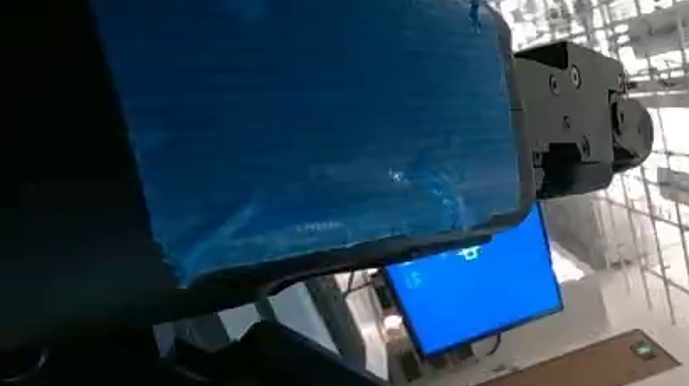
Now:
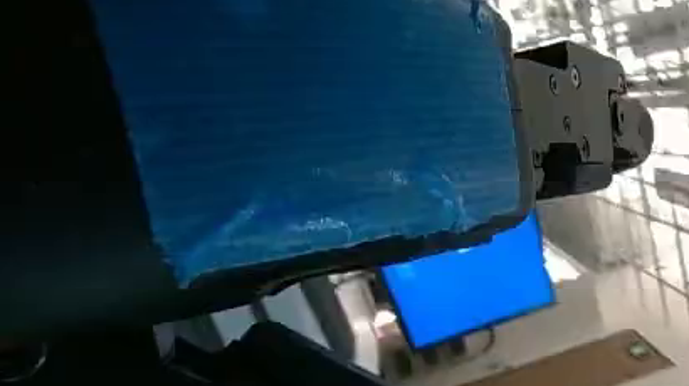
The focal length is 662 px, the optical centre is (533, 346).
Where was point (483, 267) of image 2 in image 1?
[489, 270]
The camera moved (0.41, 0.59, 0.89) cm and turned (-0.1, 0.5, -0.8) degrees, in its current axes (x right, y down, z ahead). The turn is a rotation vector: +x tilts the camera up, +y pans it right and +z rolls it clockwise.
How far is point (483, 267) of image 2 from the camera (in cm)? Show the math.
Match in image 1: (489, 270)
Lens distortion: small
Corrected for the turn = (489, 270) rotated by (0.1, -0.5, 0.8) degrees = (484, 268)
Disparity in x = 484 - 483 = 1 px, too small to triangulate
Depth ≈ 144.3 cm
